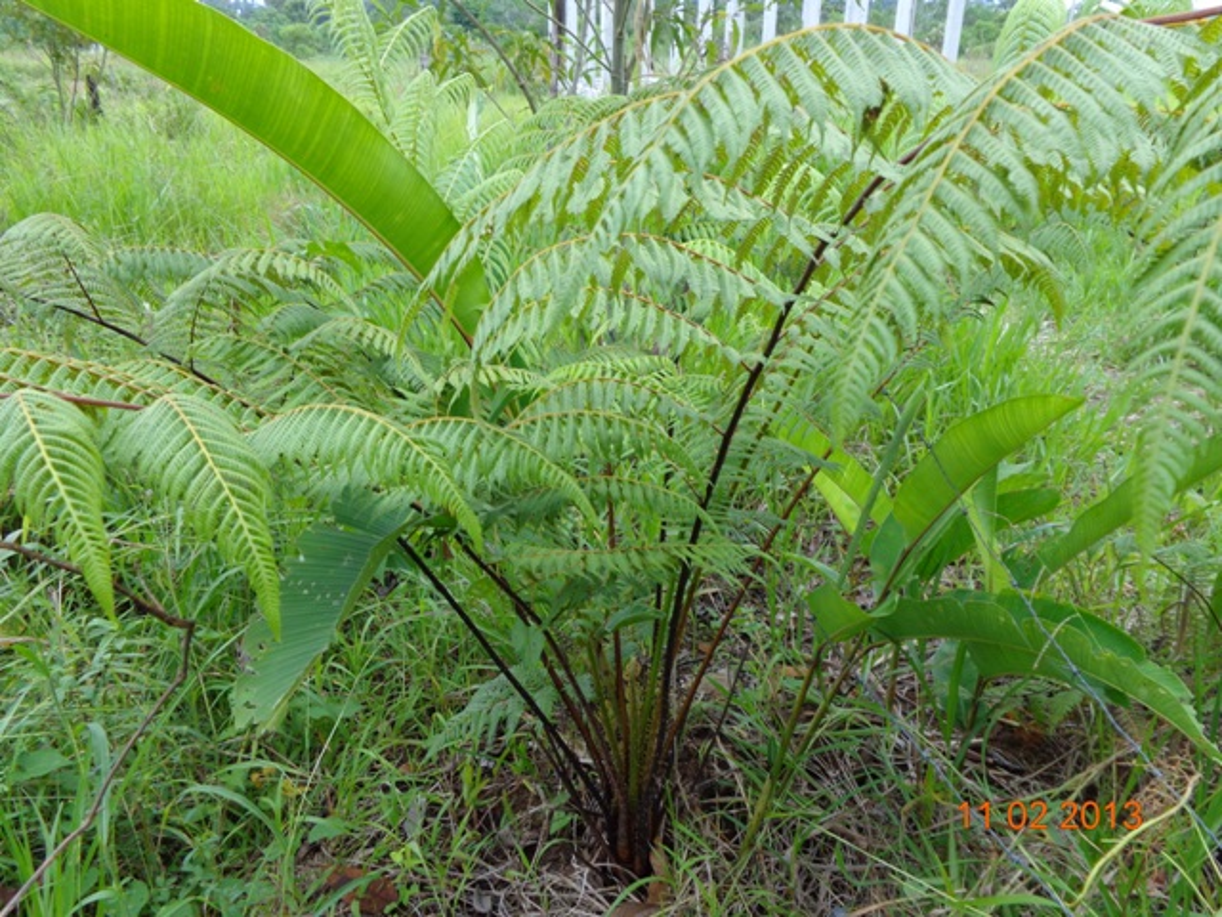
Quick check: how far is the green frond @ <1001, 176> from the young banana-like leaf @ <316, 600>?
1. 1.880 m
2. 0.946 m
2
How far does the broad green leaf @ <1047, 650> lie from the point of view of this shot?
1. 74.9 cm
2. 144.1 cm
2
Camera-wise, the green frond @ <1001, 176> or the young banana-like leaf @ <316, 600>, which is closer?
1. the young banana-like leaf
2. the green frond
2
